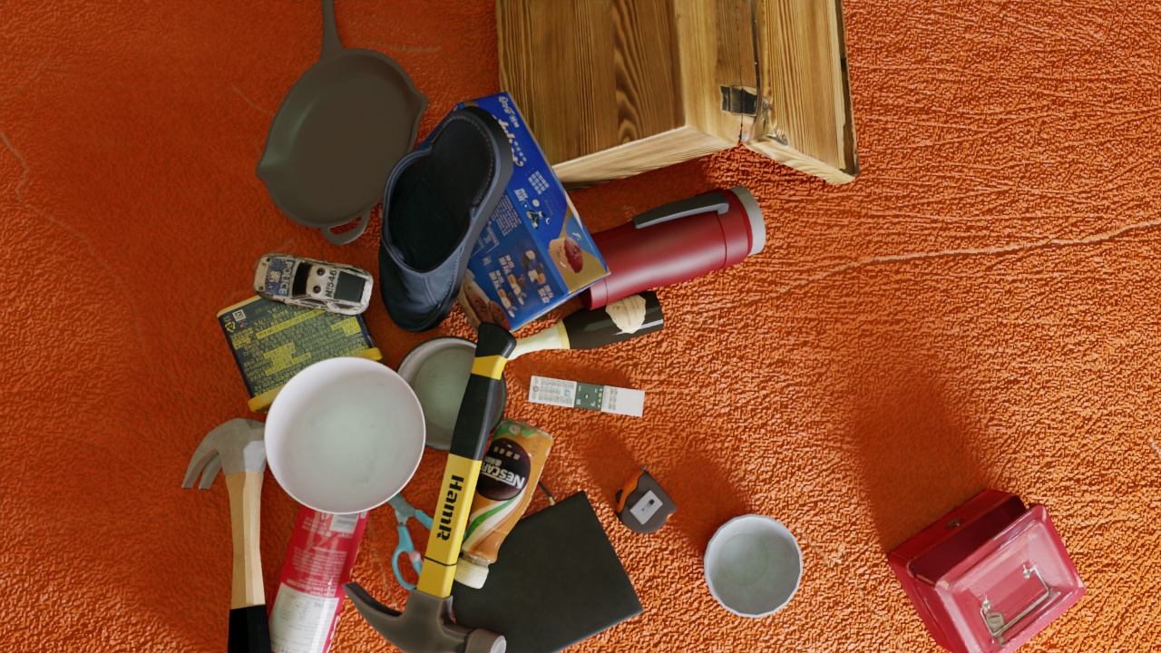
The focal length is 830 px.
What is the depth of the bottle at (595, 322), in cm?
88.7
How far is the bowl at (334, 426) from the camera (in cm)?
79.8
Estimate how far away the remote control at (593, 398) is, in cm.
89.9
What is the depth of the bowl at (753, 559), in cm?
88.8
